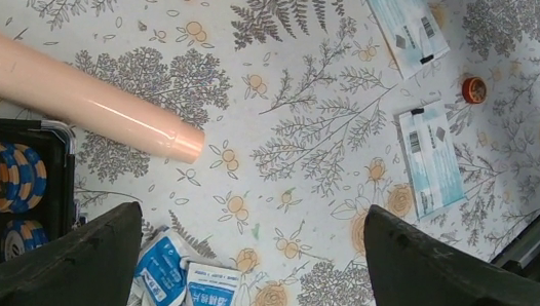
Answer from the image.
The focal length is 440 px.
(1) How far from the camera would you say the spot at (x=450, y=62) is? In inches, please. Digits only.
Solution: 16.8
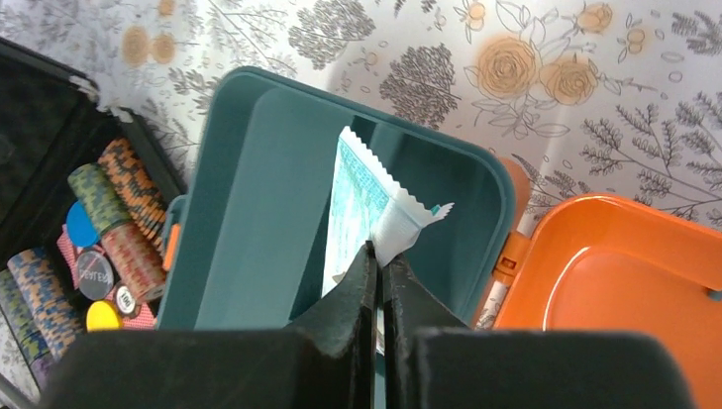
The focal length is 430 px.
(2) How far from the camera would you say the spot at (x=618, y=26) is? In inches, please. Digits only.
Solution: 9.6
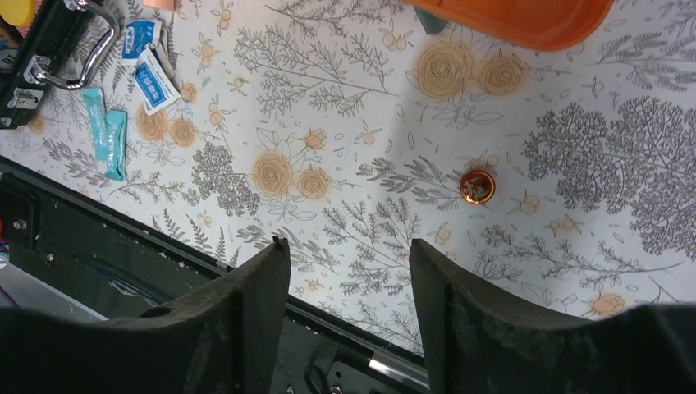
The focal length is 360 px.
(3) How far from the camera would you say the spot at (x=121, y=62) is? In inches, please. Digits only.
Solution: 13.5
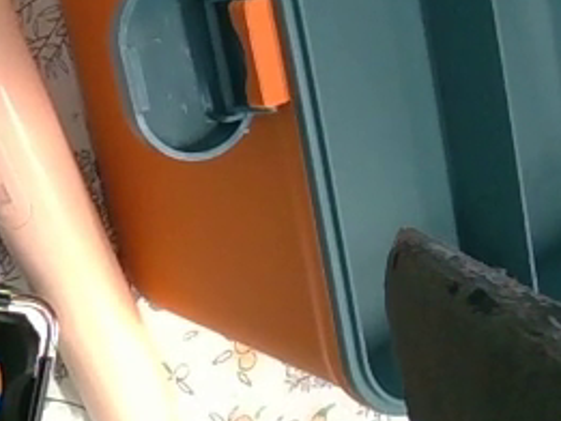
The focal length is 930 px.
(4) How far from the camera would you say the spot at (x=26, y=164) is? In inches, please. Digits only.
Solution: 11.2
